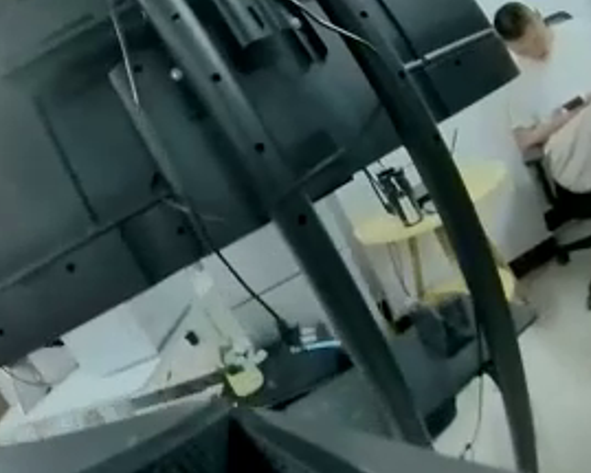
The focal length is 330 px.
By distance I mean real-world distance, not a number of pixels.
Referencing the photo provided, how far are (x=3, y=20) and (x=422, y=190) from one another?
1.13m

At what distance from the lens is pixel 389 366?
1.355ft

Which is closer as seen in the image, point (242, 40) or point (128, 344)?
point (242, 40)

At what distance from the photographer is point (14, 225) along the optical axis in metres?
0.38

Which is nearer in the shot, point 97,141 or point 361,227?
point 97,141

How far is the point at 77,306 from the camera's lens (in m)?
0.38

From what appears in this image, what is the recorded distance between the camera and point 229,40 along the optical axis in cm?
42.0

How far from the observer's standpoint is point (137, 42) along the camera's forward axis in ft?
1.28

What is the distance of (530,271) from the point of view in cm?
165.3

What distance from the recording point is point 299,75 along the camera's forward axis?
46.5 cm

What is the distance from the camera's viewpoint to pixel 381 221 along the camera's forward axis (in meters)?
1.27

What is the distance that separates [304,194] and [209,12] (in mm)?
293

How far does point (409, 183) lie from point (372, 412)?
2.318 ft

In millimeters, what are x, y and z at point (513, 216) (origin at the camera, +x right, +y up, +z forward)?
(1093, 91, 1574)

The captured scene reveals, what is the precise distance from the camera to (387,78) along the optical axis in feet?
1.35

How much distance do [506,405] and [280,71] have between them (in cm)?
66.9

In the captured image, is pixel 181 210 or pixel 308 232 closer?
pixel 308 232

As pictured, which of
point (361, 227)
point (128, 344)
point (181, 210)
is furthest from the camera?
point (361, 227)

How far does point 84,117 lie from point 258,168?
0.29 meters

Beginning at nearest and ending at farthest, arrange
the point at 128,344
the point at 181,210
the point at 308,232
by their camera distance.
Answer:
the point at 308,232 < the point at 181,210 < the point at 128,344

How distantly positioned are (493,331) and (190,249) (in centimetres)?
47.9

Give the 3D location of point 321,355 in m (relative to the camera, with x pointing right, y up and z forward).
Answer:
(0.092, -0.384, 1.061)

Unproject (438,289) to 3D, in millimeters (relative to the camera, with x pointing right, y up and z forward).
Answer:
(648, -236, 1484)
